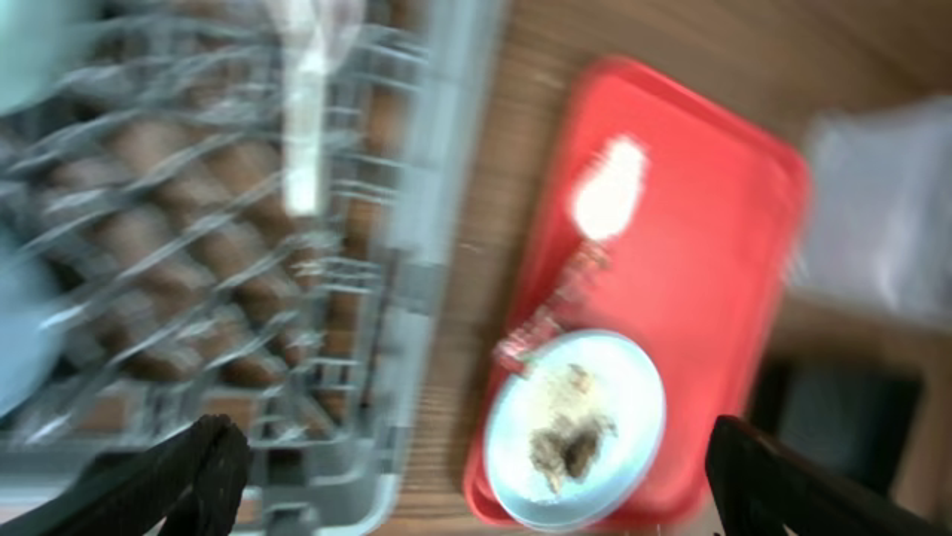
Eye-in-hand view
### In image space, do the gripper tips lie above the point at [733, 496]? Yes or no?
Yes

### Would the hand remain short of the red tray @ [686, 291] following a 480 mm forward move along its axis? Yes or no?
No

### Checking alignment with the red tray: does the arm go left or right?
Right

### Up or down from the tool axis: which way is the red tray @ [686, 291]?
Down

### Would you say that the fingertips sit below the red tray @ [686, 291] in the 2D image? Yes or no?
Yes

